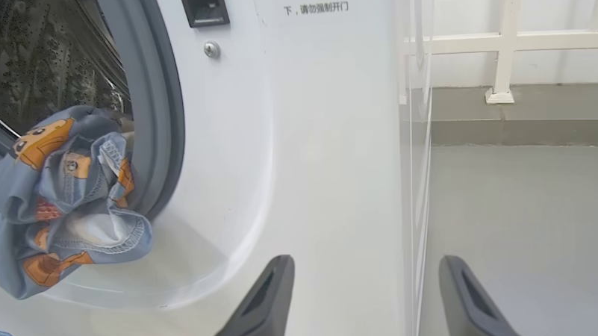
[request] Which is farther from the spot the photo was taken from, the spot at 203,263 or the spot at 393,125?
[reply] the spot at 203,263
[request] Find which of the spot at 13,75 and the spot at 366,51 lies farther from the camera.
[reply] the spot at 13,75
[request] How far into the scene is the spot at 82,204, counting from the camera?
[reply] 25.8 cm
[request] How far is the spot at 458,223 from where the picture was taken?
[reply] 66.4 cm
[request] Say the depth of the spot at 192,308.
[reply] 32.0 cm
[request] What's the as-the-crow-flies distance from the spot at 82,204 to the spot at 366,51?
[reply] 20.9 cm
